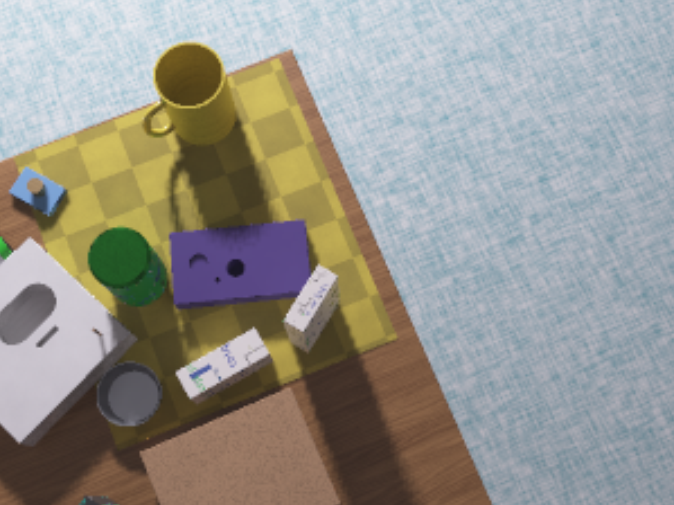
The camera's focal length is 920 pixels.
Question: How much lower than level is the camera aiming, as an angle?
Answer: 75°.

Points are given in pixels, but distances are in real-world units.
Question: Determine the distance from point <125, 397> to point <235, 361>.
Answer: 16 cm.

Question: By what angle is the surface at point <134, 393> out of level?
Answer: 0°.

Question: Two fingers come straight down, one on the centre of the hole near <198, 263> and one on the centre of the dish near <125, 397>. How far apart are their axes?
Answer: 18 cm.

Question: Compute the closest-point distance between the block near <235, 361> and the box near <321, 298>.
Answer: 3 cm.

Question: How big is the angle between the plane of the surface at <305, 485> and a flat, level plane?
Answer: 0°.

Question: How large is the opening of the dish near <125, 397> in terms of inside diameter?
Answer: 8 cm.

